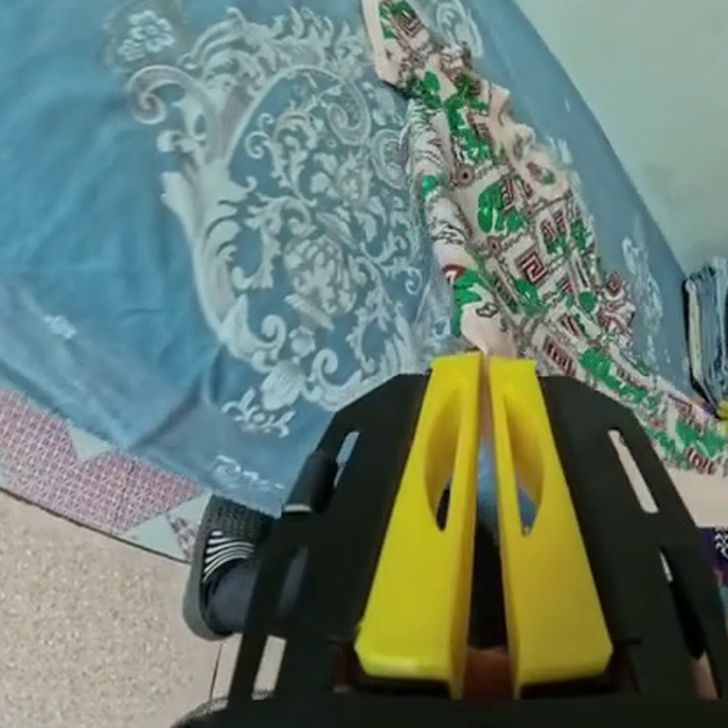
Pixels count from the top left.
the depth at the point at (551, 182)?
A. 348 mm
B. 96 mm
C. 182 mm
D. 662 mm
D.
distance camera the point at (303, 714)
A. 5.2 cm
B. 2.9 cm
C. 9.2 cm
A.
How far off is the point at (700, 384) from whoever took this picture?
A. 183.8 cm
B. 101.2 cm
B.
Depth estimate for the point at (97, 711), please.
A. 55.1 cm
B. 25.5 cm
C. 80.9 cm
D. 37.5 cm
A.
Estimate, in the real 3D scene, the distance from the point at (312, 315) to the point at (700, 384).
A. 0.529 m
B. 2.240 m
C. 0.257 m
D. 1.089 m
D.
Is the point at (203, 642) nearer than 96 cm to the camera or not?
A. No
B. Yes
B.
